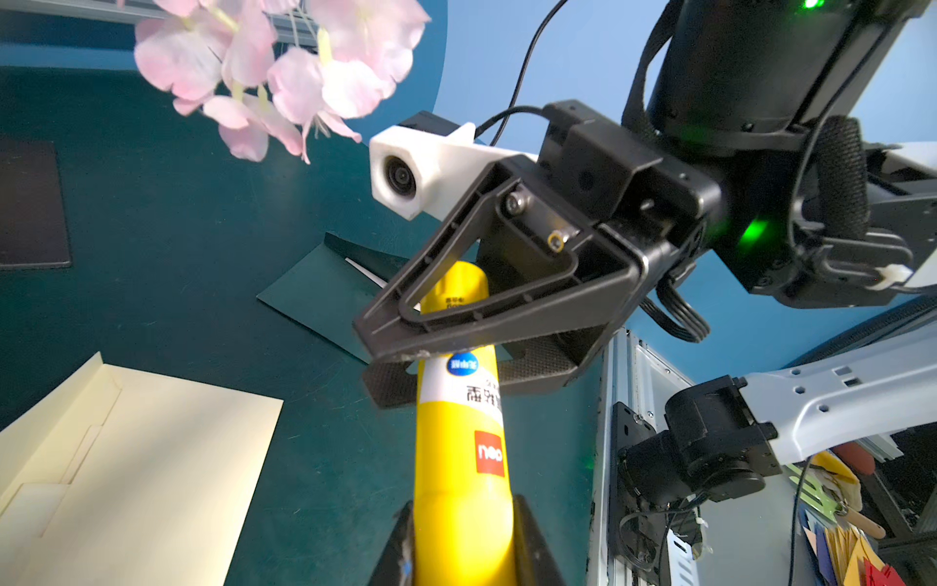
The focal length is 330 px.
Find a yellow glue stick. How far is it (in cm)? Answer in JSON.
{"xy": [463, 505], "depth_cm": 7.8}
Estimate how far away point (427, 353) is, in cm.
10.2
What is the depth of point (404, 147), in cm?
14.0
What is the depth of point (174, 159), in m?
0.331
